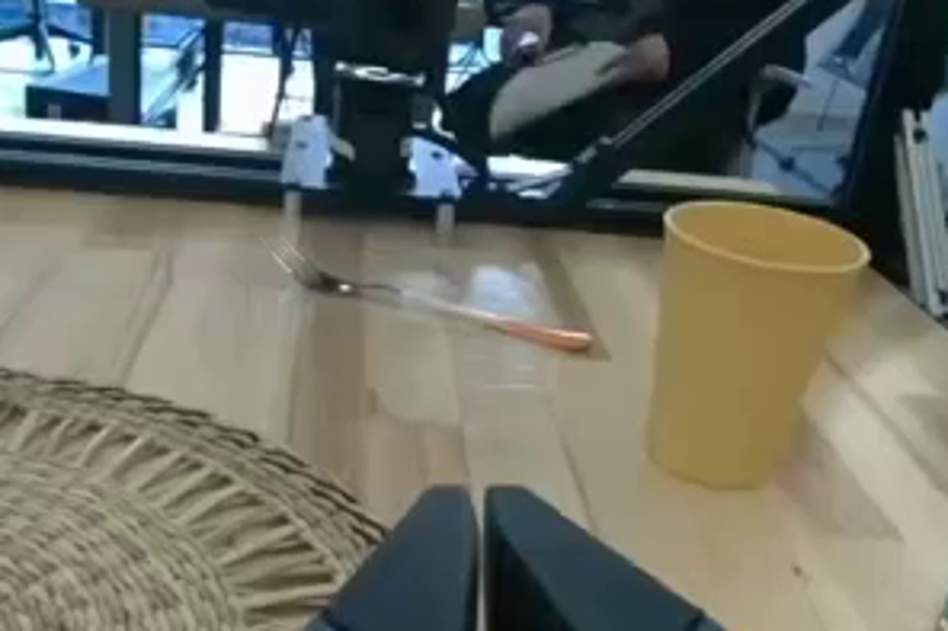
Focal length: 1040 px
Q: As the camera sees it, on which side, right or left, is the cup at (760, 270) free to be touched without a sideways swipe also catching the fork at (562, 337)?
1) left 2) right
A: 2) right
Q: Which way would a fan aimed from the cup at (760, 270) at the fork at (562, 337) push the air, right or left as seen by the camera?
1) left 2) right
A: 1) left
